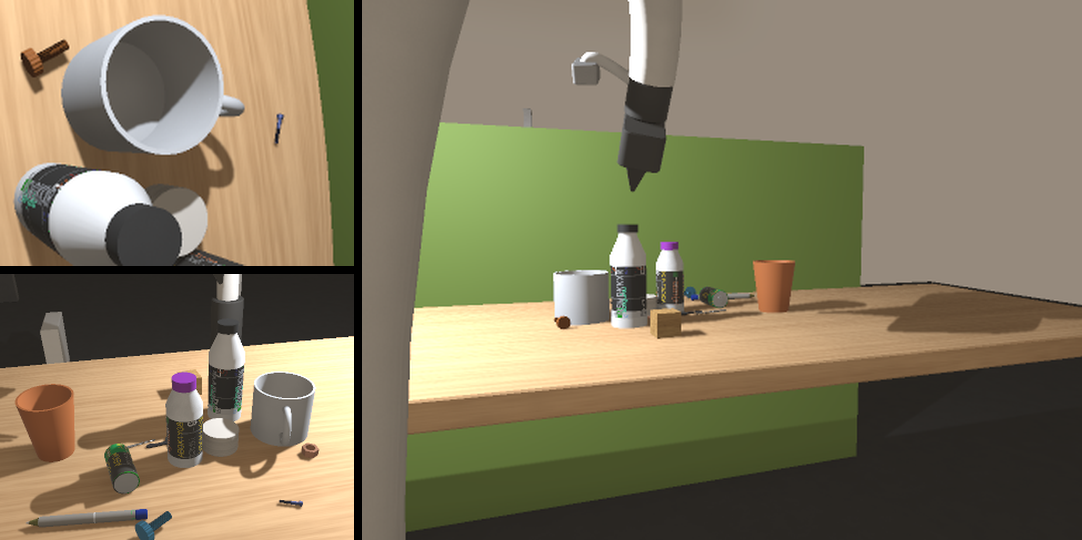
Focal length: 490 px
In camera coordinates, the spot at (x=140, y=213) has a depth of 193mm.
Checking the bolt at (x=45, y=55) against the mug at (x=146, y=89), the farther from the camera turns out to be the mug.
From the camera's viewpoint, the closer of the bottle at (x=97, y=219) and the cylinder at (x=184, y=210) is the bottle.
The nearer to the camera, of the spot at (x=176, y=234) and the spot at (x=13, y=39), is the spot at (x=176, y=234).
The distance from the camera to the spot at (x=21, y=202) comes out to 291mm.
The bottle at (x=97, y=219) and the mug at (x=146, y=89) are 168mm apart.
As the crow flies, the bolt at (x=45, y=55) to the cylinder at (x=184, y=210) is 144mm.
